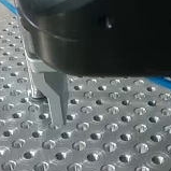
As for point (103, 167) and point (18, 83), the farther away is point (18, 83).
In this image, the depth of point (165, 154) is roughly 19.9 cm.
The camera is separated from point (89, 159) by 20.1 cm.
Point (56, 168) is at a depth of 19.4 cm.
In the real scene, point (165, 154) and point (73, 164) are separated by 5.7 cm, point to point.
